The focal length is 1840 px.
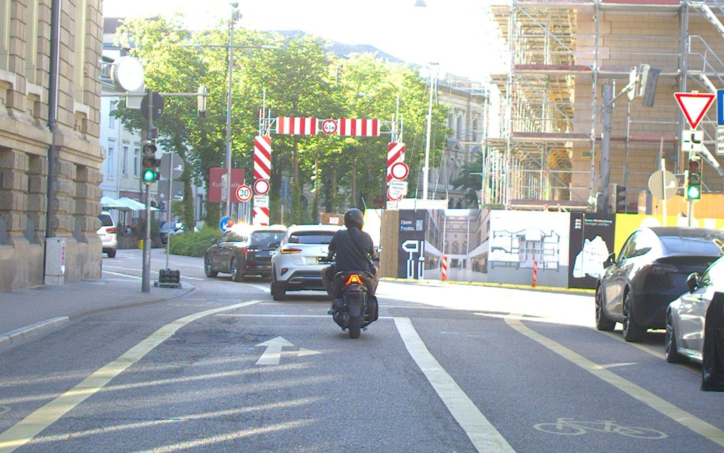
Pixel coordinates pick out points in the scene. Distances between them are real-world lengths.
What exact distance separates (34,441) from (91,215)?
31.5 meters

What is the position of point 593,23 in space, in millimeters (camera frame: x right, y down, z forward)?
(7106, -6177, 56681)

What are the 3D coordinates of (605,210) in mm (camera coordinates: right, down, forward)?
(7211, -460, 54796)

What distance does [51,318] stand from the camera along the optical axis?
1060 inches

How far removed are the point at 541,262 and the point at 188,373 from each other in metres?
30.6

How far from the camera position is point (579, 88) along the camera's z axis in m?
61.0

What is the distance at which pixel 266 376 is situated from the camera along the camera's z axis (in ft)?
59.8

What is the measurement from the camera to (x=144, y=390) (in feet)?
55.1

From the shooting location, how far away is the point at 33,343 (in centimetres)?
2301

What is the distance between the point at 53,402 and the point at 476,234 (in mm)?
34909

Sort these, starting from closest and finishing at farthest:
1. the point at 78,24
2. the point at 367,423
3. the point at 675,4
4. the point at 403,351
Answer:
1. the point at 367,423
2. the point at 403,351
3. the point at 78,24
4. the point at 675,4

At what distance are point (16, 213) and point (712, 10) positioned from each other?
90.0 ft

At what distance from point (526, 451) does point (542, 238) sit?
36112 mm

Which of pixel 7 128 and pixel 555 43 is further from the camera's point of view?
pixel 555 43

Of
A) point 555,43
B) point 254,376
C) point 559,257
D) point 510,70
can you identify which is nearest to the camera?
point 254,376

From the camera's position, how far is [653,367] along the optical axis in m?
21.2

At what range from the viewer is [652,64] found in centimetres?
5663

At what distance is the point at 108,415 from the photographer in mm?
14684

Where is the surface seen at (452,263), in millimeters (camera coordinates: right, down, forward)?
(2495, 995, 50681)

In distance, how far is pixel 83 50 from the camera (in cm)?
4031

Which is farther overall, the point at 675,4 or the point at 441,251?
the point at 675,4

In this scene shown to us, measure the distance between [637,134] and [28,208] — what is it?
26.3 meters

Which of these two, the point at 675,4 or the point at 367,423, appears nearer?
the point at 367,423
